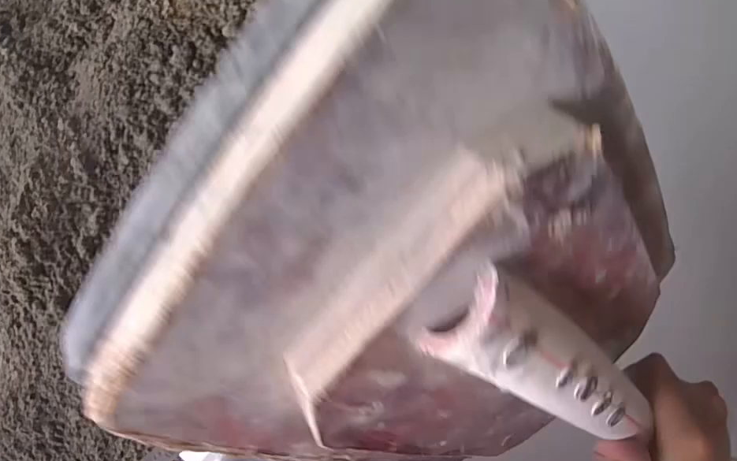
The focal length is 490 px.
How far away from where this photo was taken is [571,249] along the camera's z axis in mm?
117

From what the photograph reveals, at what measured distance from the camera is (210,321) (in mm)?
99

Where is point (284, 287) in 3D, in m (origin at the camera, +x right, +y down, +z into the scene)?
(-0.018, 0.012, 0.104)

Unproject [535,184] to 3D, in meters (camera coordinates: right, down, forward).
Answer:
(0.035, -0.010, 0.096)

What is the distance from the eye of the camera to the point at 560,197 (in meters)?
0.10

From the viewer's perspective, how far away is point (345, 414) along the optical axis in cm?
11.6

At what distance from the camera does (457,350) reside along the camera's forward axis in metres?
0.10

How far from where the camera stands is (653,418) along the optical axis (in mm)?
176

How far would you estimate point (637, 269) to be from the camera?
0.483ft

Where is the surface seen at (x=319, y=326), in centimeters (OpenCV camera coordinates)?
(-1.1, 2.3, 11.4)

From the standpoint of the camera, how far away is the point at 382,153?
0.10 metres

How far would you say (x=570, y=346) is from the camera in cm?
11.9
